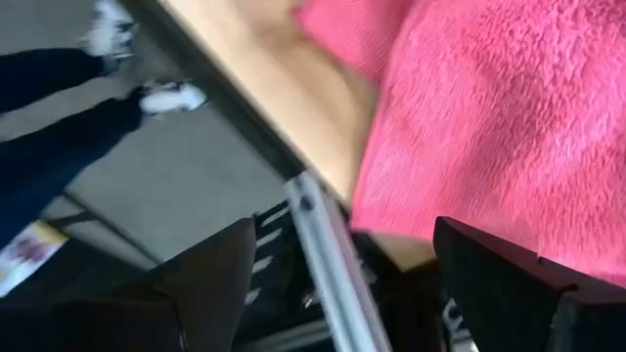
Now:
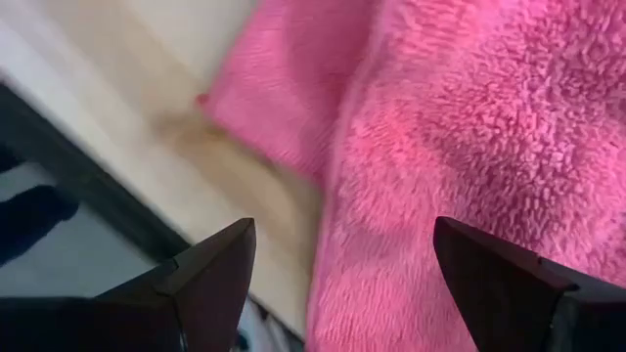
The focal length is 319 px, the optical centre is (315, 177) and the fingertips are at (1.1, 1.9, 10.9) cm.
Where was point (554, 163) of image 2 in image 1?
[565, 73]
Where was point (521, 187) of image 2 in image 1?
[536, 92]
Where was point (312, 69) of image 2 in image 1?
out of view
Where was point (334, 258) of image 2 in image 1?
[382, 145]
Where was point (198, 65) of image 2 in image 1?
out of view
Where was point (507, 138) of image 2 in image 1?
[531, 51]
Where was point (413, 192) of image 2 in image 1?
[449, 94]
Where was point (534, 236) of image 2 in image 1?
[540, 132]
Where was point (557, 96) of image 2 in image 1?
[580, 16]
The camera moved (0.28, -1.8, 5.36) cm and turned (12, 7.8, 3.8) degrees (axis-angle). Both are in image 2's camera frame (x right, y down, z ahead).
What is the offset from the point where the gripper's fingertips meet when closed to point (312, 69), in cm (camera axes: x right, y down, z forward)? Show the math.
Match in image 1: out of view, so can't triangulate
Depth by eye ≈ 11.0 cm
Right of the camera = (x - centre x) * depth / focal length = (312 - 315) * 11.0 / 319 = -0.1 cm
Down from the camera = (y - centre y) * depth / focal length = (69 - 177) * 11.0 / 319 = -3.7 cm
Offset = (right, down, depth) - fingertips = (-0.1, -3.7, 11.0) - (1.1, 1.9, 10.9) = (-1.2, -5.6, 0.1) cm
Between the fingers? no
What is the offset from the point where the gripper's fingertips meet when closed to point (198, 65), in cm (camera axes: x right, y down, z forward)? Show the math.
Match in image 1: out of view, so can't triangulate
Depth by eye ≈ 11.1 cm
Right of the camera = (x - centre x) * depth / focal length = (198 - 315) * 11.1 / 319 = -4.1 cm
Down from the camera = (y - centre y) * depth / focal length = (65 - 177) * 11.1 / 319 = -3.9 cm
Offset = (right, down, depth) - fingertips = (-4.1, -3.9, 11.1) - (1.1, 1.9, 10.9) = (-5.2, -5.8, 0.2) cm
Between the fingers? no
